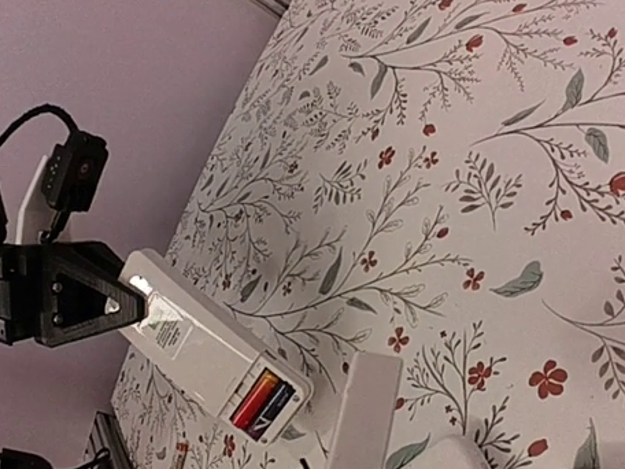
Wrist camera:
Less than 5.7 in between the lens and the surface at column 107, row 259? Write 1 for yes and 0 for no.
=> 0
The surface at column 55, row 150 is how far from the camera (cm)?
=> approx. 27.9 cm
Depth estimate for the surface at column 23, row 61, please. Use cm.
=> approx. 54.9 cm
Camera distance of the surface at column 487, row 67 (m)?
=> approx. 0.277 m
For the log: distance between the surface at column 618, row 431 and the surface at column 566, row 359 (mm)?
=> approx. 39 mm
